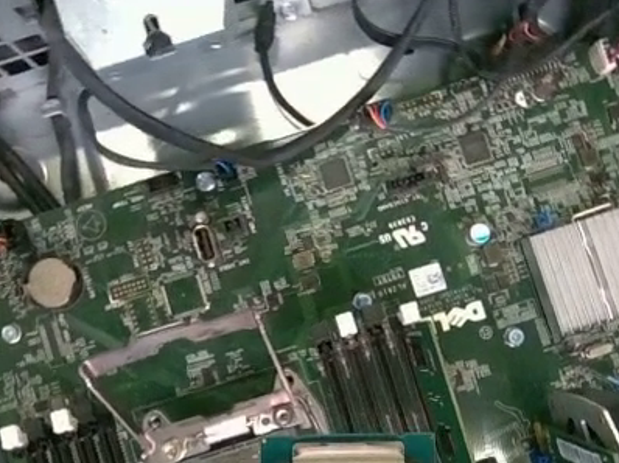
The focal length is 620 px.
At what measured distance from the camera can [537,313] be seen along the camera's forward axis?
247 millimetres

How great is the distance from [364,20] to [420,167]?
62mm

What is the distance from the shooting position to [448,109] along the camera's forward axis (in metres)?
0.260

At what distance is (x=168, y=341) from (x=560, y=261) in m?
0.159

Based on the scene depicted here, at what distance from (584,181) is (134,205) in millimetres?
185

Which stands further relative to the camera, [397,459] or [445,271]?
[445,271]

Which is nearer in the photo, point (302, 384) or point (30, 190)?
point (302, 384)

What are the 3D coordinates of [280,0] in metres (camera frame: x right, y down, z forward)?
(-0.012, -0.100, 0.277)

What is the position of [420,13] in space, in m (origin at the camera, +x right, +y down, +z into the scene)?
(0.043, -0.083, 0.244)

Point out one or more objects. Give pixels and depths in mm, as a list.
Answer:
- thin silvery cpu cover (220, 429): 235 mm

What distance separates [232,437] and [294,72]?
0.516ft

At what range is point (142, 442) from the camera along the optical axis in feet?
0.790

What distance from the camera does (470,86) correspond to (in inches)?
10.30

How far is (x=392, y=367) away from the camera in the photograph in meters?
0.241

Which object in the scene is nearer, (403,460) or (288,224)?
(403,460)

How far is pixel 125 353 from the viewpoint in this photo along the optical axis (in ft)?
0.814

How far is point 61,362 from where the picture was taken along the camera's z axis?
0.248 metres

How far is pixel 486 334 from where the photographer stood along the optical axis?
246 mm
